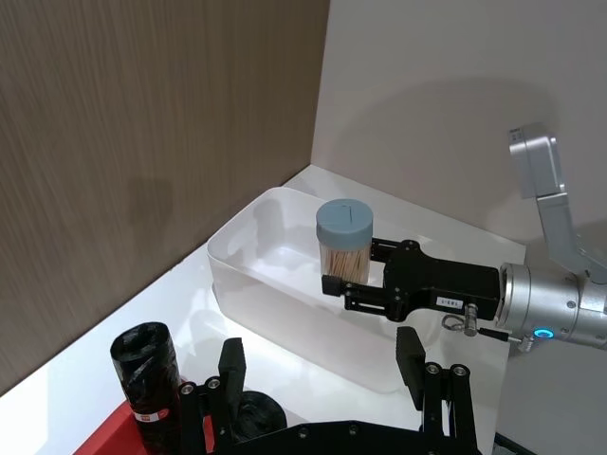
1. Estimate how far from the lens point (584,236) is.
0.655 meters
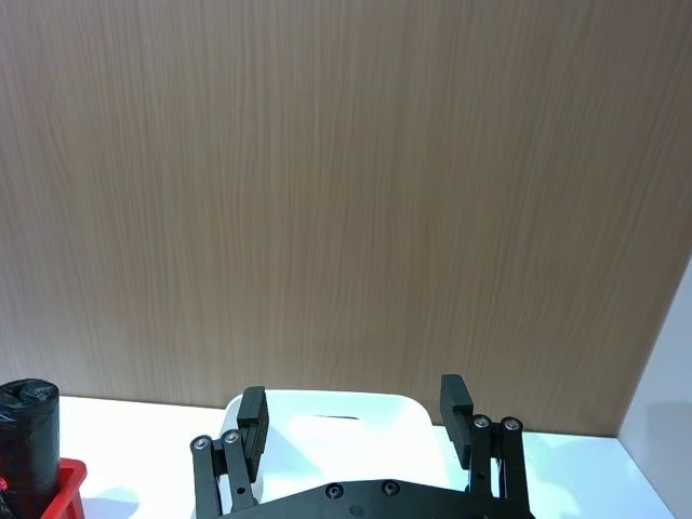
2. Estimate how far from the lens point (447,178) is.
0.425 meters
